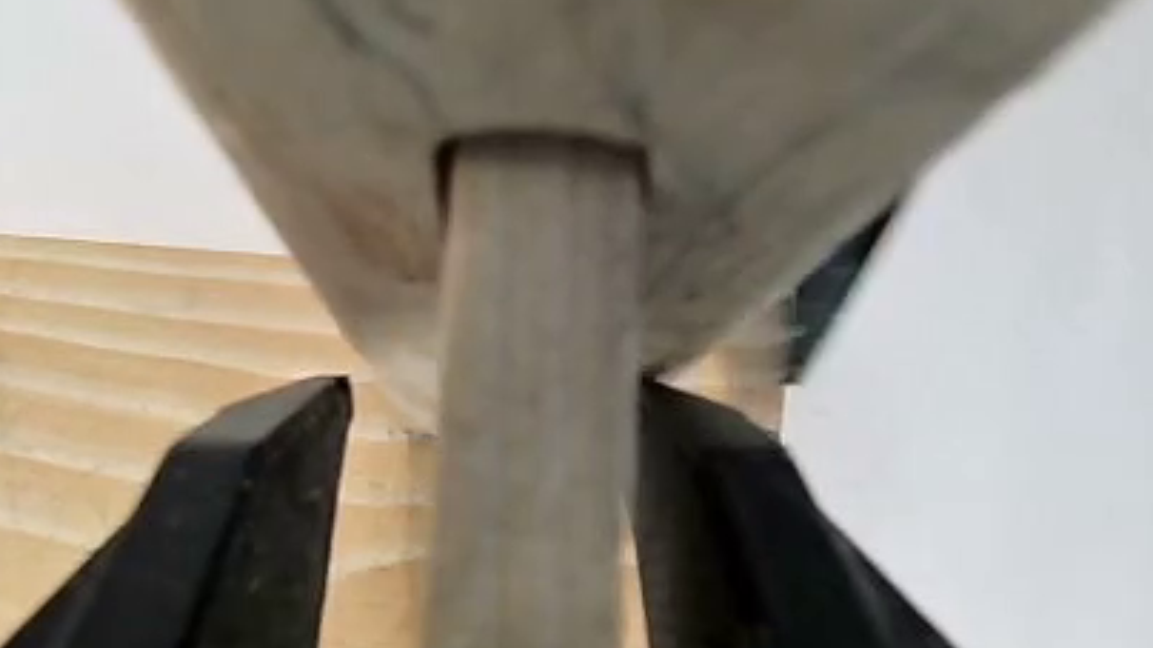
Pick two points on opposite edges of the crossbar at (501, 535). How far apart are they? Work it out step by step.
Physical size ~ 1.3 cm
Opposite edges: (434, 532), (622, 542)
Apparent size = sqrt((622 - 434)**2 + (542 - 532)**2) = 188 px
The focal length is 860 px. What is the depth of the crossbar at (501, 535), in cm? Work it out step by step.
Depth = focal length * physical size / apparent size = 860 * 1.3 / 188 = 5.9 cm
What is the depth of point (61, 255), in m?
0.179
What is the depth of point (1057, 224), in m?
0.168
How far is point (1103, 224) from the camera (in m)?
0.167
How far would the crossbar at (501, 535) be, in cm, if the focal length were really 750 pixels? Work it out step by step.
Depth = focal length * physical size / apparent size = 750 * 1.3 / 188 = 5.2 cm
